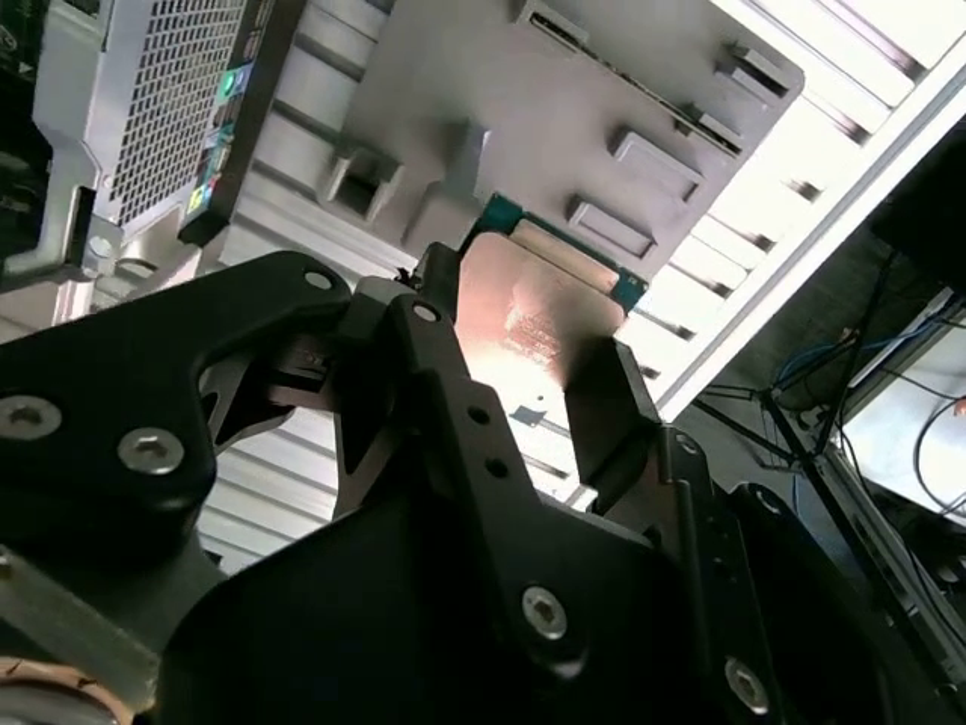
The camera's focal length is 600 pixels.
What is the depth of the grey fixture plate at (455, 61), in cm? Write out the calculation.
Actual size ≈ 22.8 cm
Edge pixels: (356, 95), (753, 150)
Apparent size = √((753 - 356)² + (150 - 95)²) = 401 px
Distance = focal length × actual size / apparent size = 600 × 22.8 / 401 = 34.1 cm
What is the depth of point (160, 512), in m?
0.060
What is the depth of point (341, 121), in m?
0.355
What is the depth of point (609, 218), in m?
0.364
